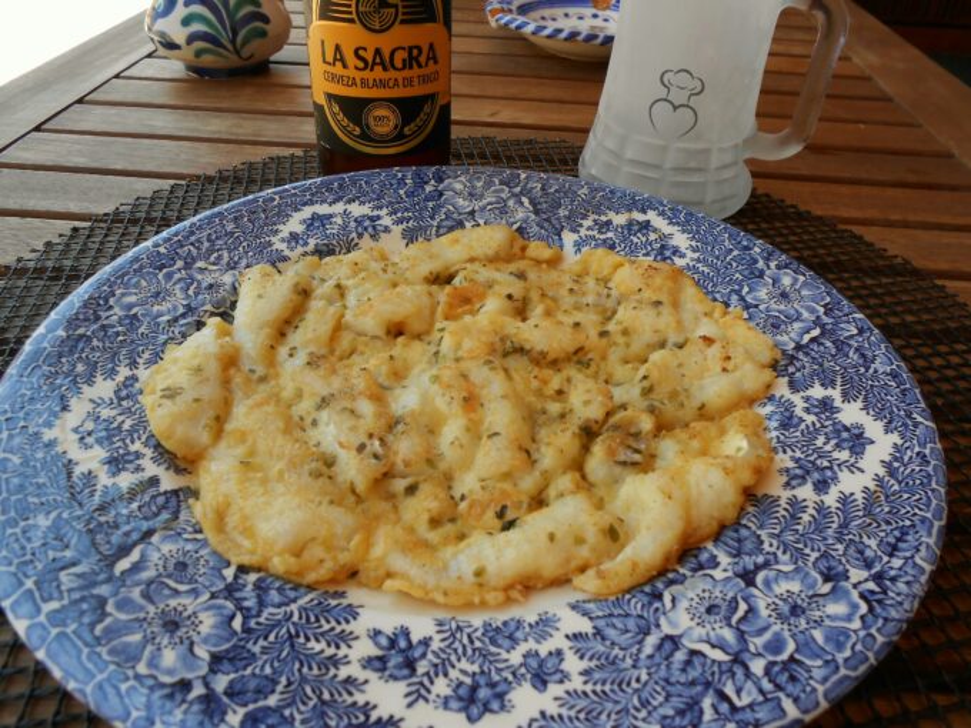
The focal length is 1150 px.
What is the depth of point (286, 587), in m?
0.28
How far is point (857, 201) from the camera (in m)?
0.47
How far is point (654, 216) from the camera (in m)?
0.40
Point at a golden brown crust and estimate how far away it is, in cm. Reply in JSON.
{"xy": [466, 420], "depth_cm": 32.1}
